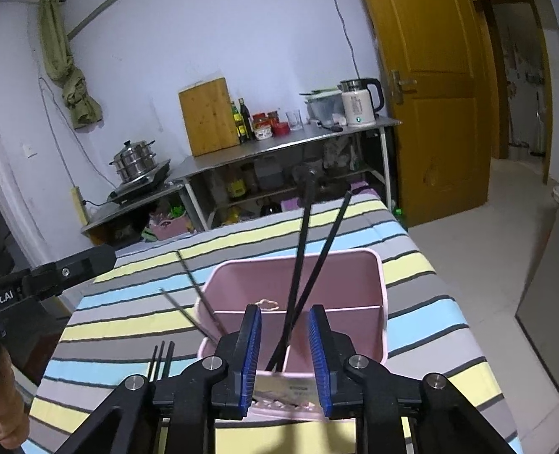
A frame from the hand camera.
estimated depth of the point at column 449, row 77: 108.2 cm
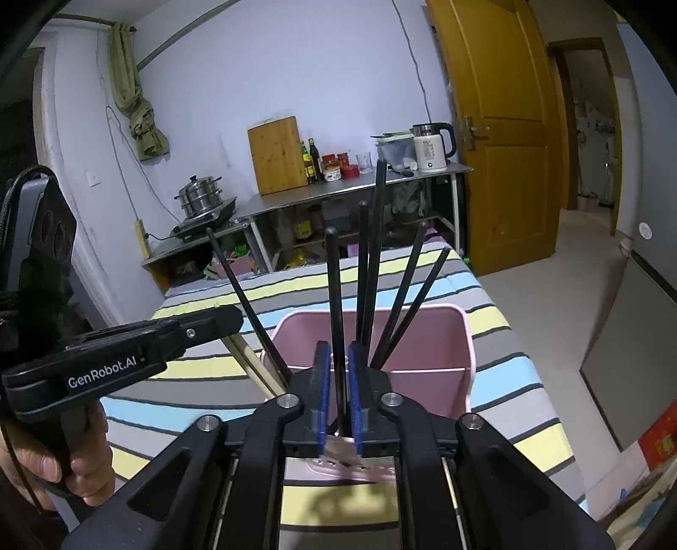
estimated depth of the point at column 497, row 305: 126.3 cm
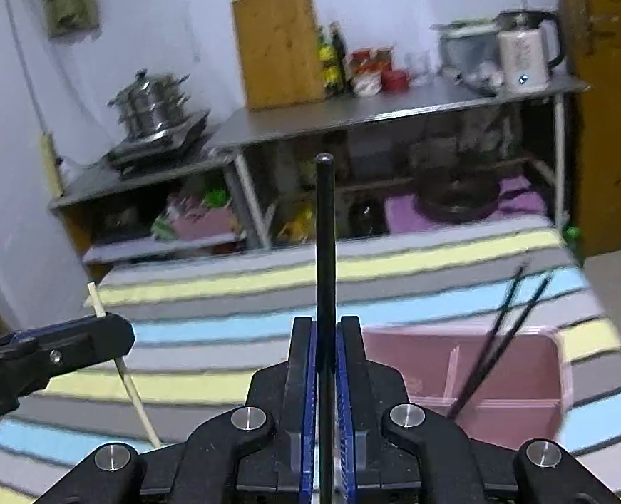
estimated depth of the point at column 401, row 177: 158.5 cm
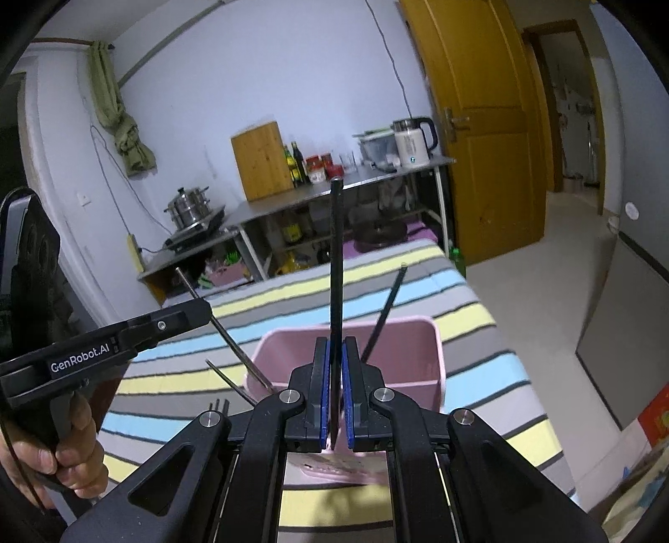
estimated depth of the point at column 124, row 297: 108.1 cm
